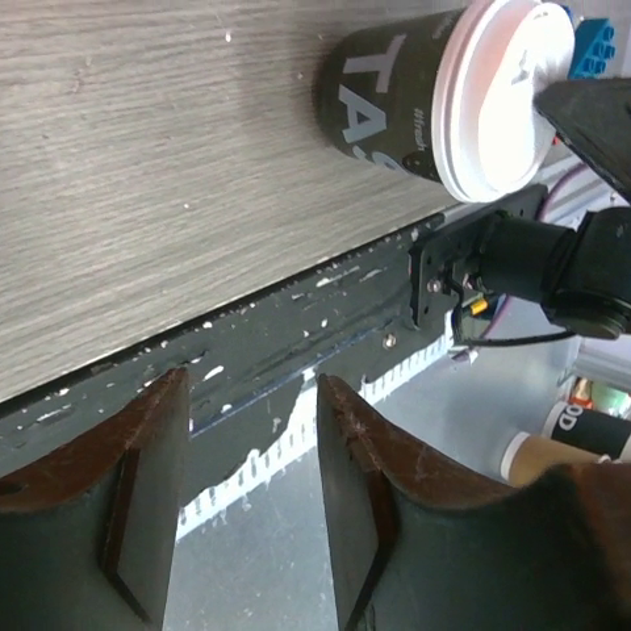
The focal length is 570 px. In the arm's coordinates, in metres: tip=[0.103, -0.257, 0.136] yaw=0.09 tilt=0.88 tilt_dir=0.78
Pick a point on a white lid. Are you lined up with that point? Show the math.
White lid: at (509, 46)
Spot straight below the gripper: (45, 284)
Error right in the picture: about 0.152 m
Error up in the picture: about 0.093 m
Picture right, in the arm's axes = (cos(yaw), sin(yaw)) = (cos(0.09), sin(0.09)) = (0.996, 0.090)
Picture up, in the arm's axes = (-sin(yaw), cos(yaw)) = (-0.090, 0.996)
Move = error right * picture right + error up * picture up = 0.152 * (0.996, 0.090) + 0.093 * (-0.090, 0.996) = (0.143, 0.106) m
Target = tip + move = (0.103, -0.257) + (0.143, 0.106) = (0.246, -0.151) m
Length of the move = sqrt(0.143^2 + 0.106^2) = 0.178 m
Lined up (within 0.02 m)? 0.178 >= 0.02, so no
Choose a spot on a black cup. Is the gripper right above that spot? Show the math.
Black cup: at (373, 88)
Spot straight below the gripper: (45, 284)
Error right in the picture: about 0.147 m
Error up in the picture: about 0.077 m
Picture right, in the arm's axes = (cos(yaw), sin(yaw)) = (cos(0.09), sin(0.09)) = (0.996, 0.090)
Picture up, in the arm's axes = (-sin(yaw), cos(yaw)) = (-0.090, 0.996)
Move = error right * picture right + error up * picture up = 0.147 * (0.996, 0.090) + 0.077 * (-0.090, 0.996) = (0.139, 0.090) m
Target = tip + move = (0.103, -0.257) + (0.139, 0.090) = (0.242, -0.167) m
Length of the move = sqrt(0.139^2 + 0.090^2) = 0.166 m
Lined up (within 0.02 m)? 0.166 >= 0.02, so no
